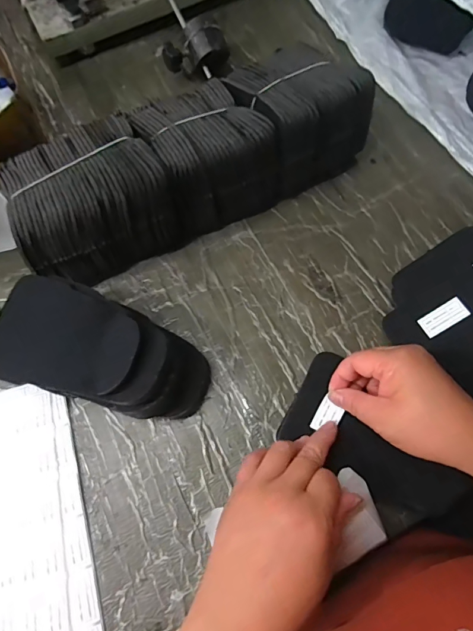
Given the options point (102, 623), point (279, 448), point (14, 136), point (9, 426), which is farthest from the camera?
point (14, 136)

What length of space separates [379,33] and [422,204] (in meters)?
0.269

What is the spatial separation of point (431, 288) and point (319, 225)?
0.150 m

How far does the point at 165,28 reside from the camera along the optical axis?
582mm

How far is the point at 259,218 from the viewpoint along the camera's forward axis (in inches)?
18.91

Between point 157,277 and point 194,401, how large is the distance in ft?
0.503

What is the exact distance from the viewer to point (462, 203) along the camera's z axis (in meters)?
0.469

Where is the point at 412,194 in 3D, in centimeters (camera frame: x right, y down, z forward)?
(21.5, -14.7, 48.2)

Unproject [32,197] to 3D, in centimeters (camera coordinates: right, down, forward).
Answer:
(-19.3, -11.2, 38.1)

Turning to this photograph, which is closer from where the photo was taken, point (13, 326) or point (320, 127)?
point (13, 326)

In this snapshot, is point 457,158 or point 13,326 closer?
point 13,326

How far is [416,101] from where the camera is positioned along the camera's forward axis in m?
0.509

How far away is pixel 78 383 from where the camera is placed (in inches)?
13.75

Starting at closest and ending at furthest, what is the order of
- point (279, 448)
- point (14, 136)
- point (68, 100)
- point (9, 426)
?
point (279, 448)
point (9, 426)
point (14, 136)
point (68, 100)

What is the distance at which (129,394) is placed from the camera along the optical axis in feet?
1.129

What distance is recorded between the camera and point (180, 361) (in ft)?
1.270

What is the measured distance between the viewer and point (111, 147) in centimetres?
40.3

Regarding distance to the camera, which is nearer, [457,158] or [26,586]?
[26,586]

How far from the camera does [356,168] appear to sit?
19.64 inches

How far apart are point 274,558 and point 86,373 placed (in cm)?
21.2

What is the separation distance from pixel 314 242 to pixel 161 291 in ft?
0.609

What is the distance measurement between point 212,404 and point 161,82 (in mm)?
454

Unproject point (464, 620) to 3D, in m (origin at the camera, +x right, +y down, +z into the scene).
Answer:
(0.122, 0.163, 0.211)
